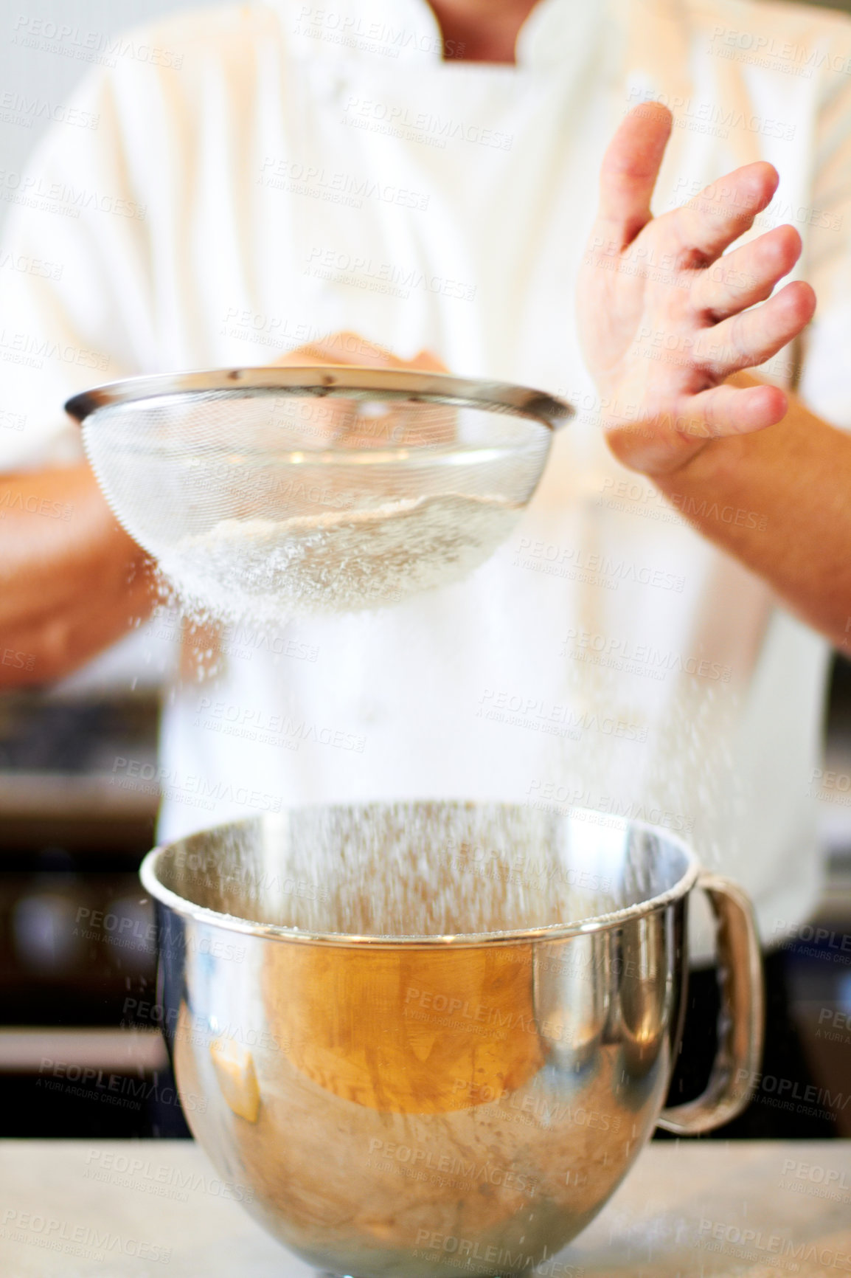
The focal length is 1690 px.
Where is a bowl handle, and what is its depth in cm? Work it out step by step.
Position in the image: (730, 1017)
Edges: (717, 1125), (737, 885)
Size in the image = sqrt((737 - 717)**2 + (1125 - 885)**2) = 241 px
Actual size ~ 10.1 cm
Distance = focal length * actual size / size in the image = 1690 * 10.1 / 241 = 70.8 cm
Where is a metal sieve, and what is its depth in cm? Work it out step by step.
Position in the image: (315, 481)
Edges: (100, 485), (540, 473)
Size in the image = sqrt((540 - 100)**2 + (485 - 473)**2) = 440 px
Actual size ~ 18.7 cm
Distance = focal length * actual size / size in the image = 1690 * 18.7 / 440 = 71.8 cm
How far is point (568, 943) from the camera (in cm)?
61.3
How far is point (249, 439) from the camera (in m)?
0.710
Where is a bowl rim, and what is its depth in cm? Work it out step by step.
Position in the image: (442, 938)
Edges: (162, 904), (688, 892)
Size in the image = sqrt((688 - 162)**2 + (904 - 892)**2) = 526 px
Actual size ~ 19.1 cm
Distance = focal length * actual size / size in the image = 1690 * 19.1 / 526 = 61.4 cm
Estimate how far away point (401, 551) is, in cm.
72.6
